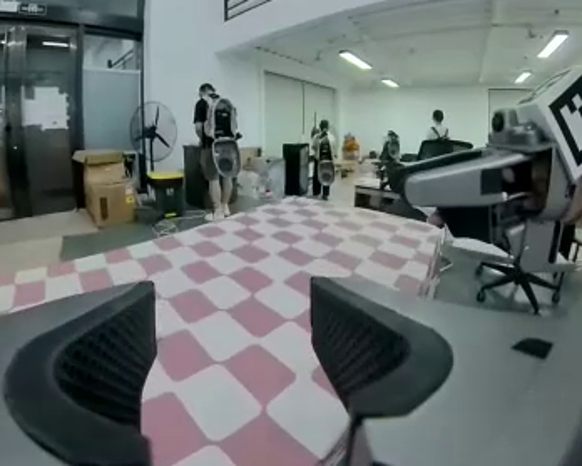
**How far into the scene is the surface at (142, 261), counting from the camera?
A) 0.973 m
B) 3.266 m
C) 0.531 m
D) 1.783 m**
C

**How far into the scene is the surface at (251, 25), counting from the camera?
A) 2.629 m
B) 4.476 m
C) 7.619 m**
A

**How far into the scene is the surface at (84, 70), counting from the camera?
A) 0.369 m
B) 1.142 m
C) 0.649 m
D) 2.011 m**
D

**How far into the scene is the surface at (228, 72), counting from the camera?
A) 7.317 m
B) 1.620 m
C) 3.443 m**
C

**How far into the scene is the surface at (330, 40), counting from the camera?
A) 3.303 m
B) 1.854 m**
A

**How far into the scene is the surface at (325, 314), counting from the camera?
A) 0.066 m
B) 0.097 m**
B

